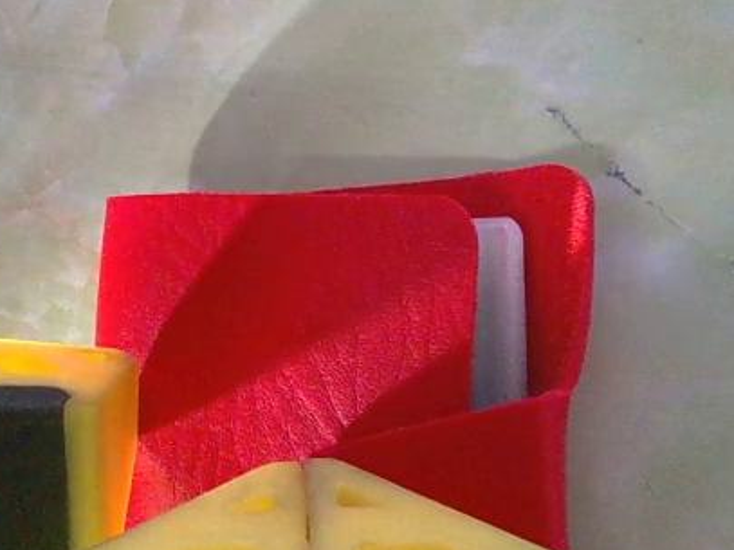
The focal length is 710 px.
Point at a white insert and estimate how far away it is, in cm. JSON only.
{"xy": [498, 305], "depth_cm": 8.7}
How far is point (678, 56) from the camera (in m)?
0.091
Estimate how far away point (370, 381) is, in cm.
9.1
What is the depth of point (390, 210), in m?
0.091
